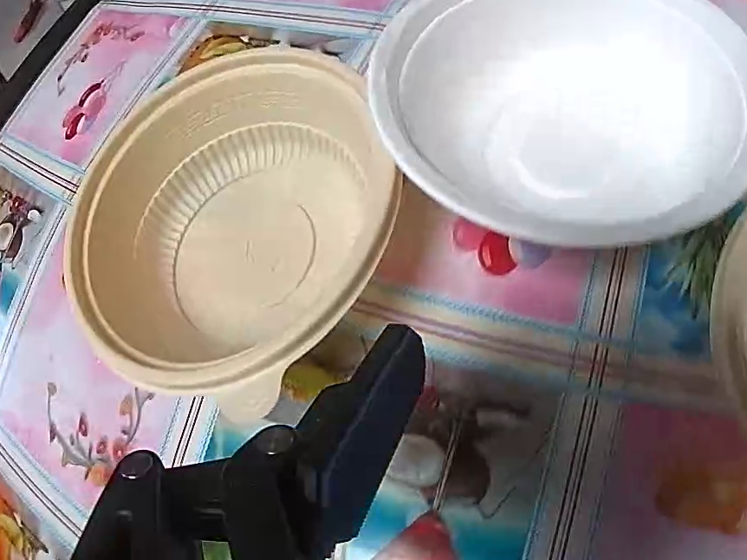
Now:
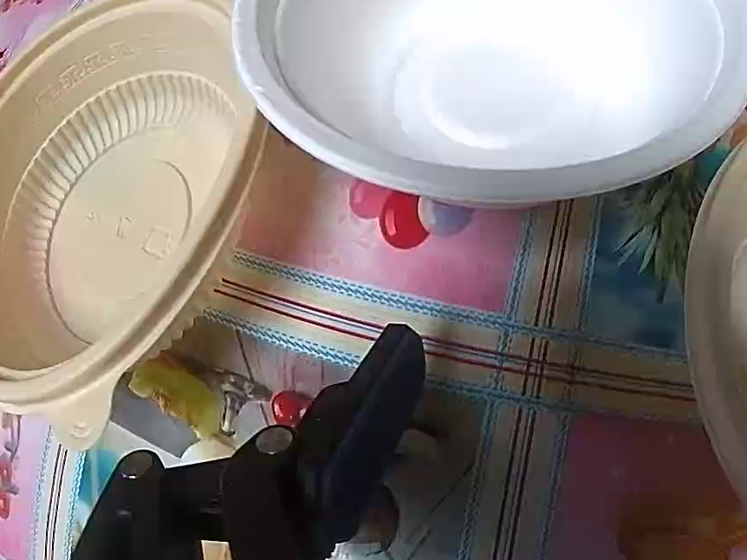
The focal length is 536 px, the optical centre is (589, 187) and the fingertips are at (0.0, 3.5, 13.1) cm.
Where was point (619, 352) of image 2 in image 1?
[662, 357]
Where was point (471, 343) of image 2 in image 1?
[549, 348]
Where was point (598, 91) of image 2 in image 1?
[648, 156]
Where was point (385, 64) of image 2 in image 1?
[481, 126]
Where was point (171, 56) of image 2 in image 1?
[292, 111]
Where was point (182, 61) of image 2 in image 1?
[302, 115]
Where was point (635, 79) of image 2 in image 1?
[677, 147]
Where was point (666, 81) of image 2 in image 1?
[701, 151]
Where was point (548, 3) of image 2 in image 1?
[610, 79]
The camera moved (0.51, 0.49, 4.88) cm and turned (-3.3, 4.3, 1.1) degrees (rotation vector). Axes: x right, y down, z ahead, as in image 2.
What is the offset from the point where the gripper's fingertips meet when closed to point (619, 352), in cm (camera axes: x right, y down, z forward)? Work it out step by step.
In image 1: (662, 357)
Lens distortion: too large to triangulate
Estimated depth ≈ 14.4 cm
Right of the camera ≈ 0.8 cm
Down from the camera ≈ 4.6 cm
Offset = (right, down, depth) - fingertips = (0.8, 4.6, 14.4) - (0.0, 3.5, 13.1) = (0.8, 1.1, 1.3) cm
If I closed now, would that point be between the fingertips? maybe
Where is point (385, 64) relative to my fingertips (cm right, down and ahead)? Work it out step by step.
In image 1: (481, 126)
Lens distortion: too large to triangulate
Estimated depth ≈ 17.4 cm
Right of the camera ≈ -7.1 cm
Down from the camera ≈ -4.3 cm
Offset = (right, down, depth) - fingertips = (-7.1, -4.3, 17.4) - (0.0, 3.5, 13.1) = (-7.1, -7.8, 4.3) cm
If I closed now, would that point be between the fingertips? no
